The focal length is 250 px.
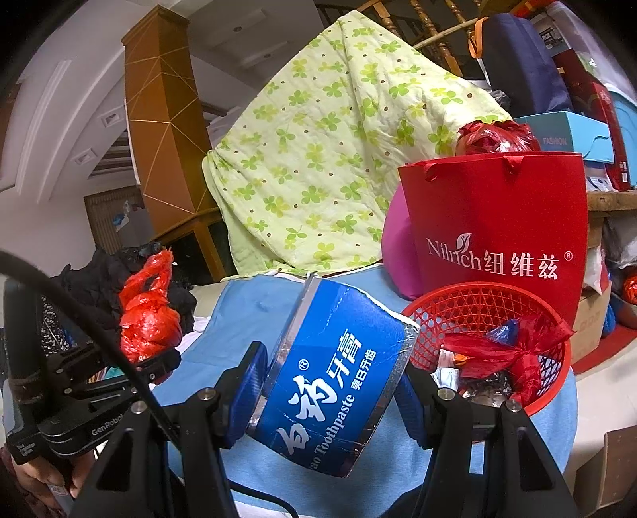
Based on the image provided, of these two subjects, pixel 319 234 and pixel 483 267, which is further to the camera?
pixel 319 234

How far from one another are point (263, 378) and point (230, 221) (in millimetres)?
1313

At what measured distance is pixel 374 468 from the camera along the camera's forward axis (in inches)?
9.73

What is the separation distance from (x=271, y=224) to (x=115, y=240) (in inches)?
155.68

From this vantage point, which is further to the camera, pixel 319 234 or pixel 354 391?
pixel 319 234

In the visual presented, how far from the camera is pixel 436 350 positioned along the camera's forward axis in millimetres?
354

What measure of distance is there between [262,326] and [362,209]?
702mm

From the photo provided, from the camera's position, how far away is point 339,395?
0.315 ft

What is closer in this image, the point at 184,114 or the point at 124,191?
the point at 184,114

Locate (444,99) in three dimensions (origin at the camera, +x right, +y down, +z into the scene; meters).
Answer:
(0.359, -0.531, 0.503)

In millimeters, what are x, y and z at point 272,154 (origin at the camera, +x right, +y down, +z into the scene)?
(-260, -650, 1126)

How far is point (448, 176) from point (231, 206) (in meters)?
1.143

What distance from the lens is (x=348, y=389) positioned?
9.6 centimetres

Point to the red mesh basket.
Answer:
[490,311]

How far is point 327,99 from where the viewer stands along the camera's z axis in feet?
3.176

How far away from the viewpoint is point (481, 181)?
24.9 centimetres

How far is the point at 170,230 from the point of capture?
3.760 ft

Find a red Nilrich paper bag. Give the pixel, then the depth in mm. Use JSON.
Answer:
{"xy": [502, 223], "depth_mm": 256}

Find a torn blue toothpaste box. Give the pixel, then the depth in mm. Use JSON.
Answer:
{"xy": [331, 379], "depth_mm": 98}

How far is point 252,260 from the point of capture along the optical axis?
132.9 cm
